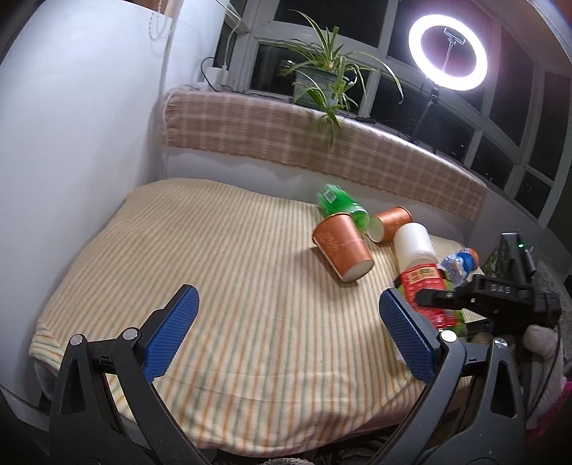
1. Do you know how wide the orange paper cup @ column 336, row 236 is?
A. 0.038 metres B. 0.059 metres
B.
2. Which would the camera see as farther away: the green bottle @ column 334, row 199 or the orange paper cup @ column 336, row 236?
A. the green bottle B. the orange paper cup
A.
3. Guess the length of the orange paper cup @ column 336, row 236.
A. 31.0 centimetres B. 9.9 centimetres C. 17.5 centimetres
B.
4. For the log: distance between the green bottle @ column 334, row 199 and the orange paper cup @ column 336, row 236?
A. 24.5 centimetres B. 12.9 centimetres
B.
